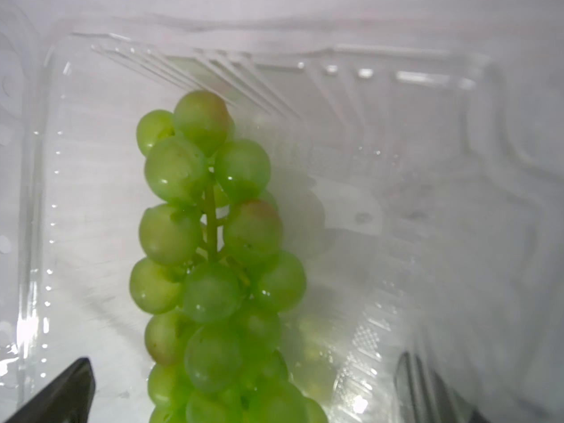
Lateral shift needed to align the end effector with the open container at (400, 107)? 50 mm to the right
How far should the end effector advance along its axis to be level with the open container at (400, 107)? 36 mm
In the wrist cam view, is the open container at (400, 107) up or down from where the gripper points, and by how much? 73 mm up
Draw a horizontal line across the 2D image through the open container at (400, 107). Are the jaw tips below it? yes
